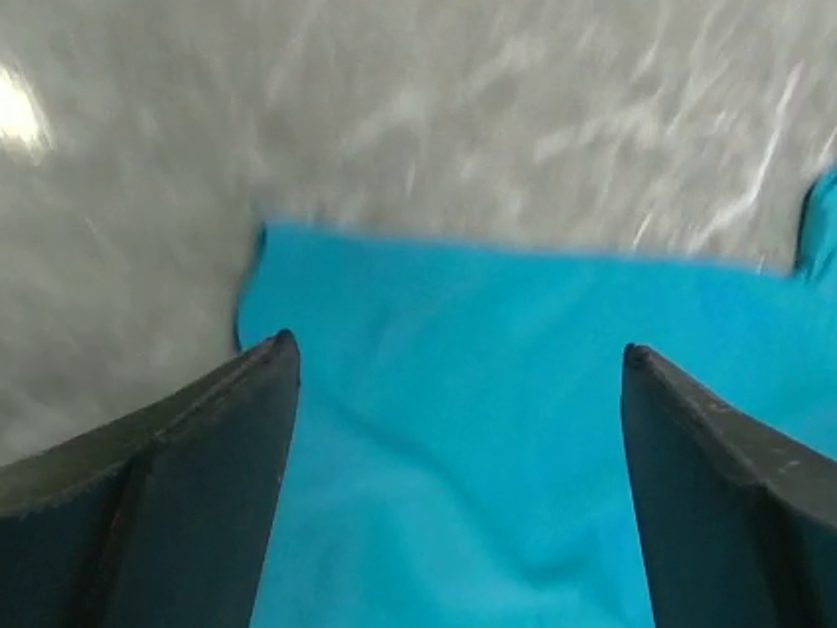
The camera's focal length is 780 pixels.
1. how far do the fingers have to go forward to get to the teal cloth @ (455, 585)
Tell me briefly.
I'd say 0.029 meters.
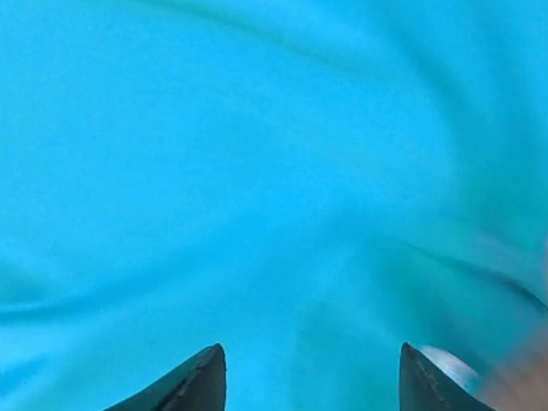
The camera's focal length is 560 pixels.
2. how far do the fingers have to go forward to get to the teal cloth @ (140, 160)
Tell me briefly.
I'd say 0.105 meters.
